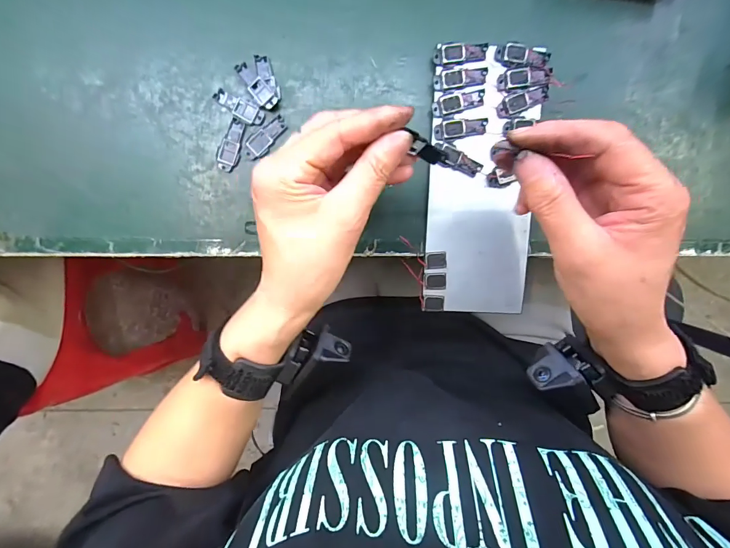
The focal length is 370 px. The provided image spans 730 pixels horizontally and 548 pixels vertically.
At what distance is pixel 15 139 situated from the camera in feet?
0.94

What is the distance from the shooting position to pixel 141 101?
0.941 ft

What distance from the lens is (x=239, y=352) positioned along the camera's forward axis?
240 millimetres

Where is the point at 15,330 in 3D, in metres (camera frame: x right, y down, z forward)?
(-0.461, 0.074, 0.494)

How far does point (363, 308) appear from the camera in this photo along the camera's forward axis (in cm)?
42.4

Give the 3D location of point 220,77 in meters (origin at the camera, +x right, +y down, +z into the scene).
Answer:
(-0.110, -0.150, 0.285)

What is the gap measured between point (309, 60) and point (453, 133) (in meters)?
0.12

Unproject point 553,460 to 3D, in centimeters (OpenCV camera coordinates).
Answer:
(11.4, 11.3, 22.7)

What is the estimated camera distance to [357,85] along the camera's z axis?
287 mm

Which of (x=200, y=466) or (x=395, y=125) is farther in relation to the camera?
(x=200, y=466)

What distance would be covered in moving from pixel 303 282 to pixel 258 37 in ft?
0.66

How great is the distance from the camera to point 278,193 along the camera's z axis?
198 mm

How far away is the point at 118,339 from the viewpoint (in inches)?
41.05

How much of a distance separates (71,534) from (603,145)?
1.301 feet

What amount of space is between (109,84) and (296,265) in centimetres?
22.2

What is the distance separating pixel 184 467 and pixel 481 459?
8.16 inches

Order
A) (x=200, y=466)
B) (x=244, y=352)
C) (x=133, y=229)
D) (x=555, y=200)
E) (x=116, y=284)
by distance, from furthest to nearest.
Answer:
(x=116, y=284)
(x=133, y=229)
(x=200, y=466)
(x=244, y=352)
(x=555, y=200)

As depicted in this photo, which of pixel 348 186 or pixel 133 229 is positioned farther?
pixel 133 229

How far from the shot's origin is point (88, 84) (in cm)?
28.2

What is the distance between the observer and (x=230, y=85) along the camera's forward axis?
286mm

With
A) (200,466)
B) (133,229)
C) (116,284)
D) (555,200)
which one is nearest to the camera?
(555,200)

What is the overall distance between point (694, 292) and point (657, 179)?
1153 mm
